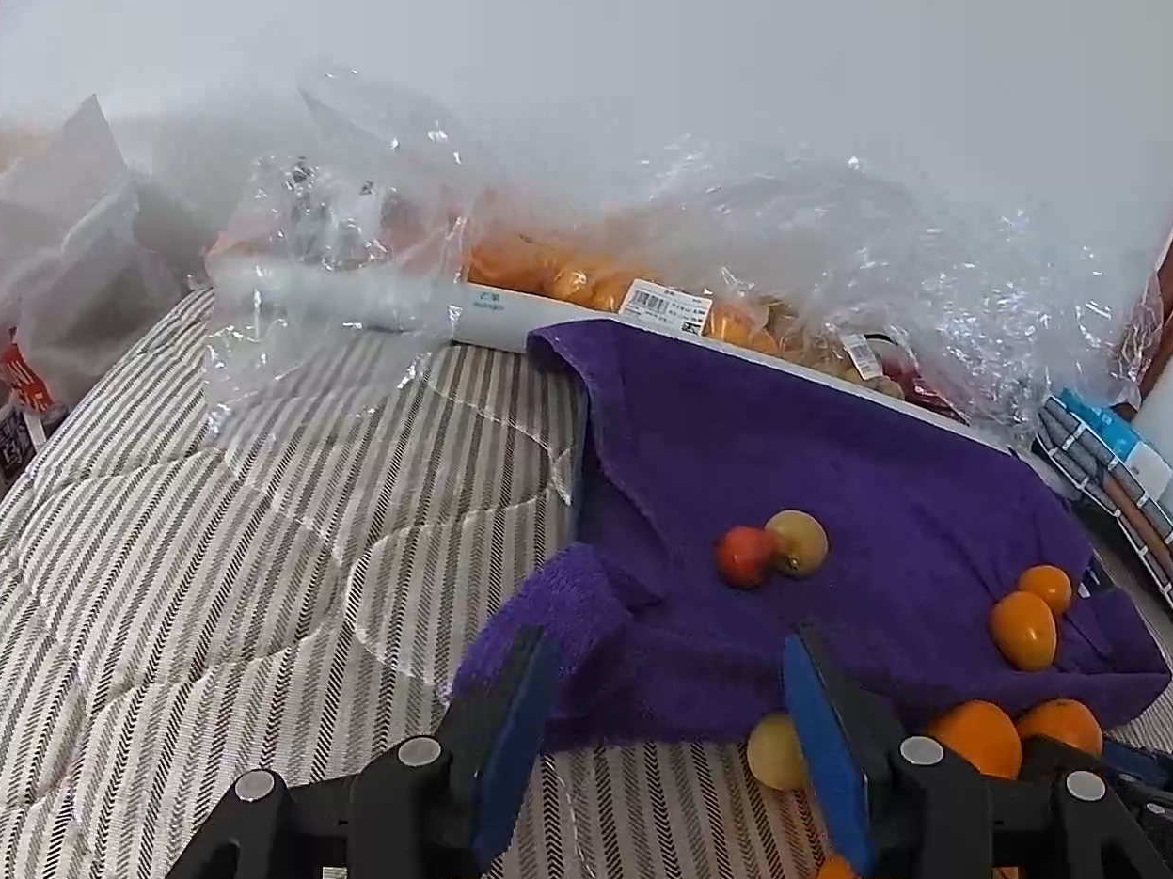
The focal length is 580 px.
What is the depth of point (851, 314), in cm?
40.4
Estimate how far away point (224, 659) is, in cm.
12.9
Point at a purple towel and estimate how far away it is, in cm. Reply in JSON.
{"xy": [703, 440], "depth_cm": 29.7}
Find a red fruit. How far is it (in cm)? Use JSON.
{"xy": [744, 555], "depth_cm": 21.3}
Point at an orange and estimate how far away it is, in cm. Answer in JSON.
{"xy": [979, 733], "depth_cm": 15.8}
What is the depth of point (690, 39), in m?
0.331
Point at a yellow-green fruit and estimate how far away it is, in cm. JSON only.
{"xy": [775, 759], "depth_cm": 15.5}
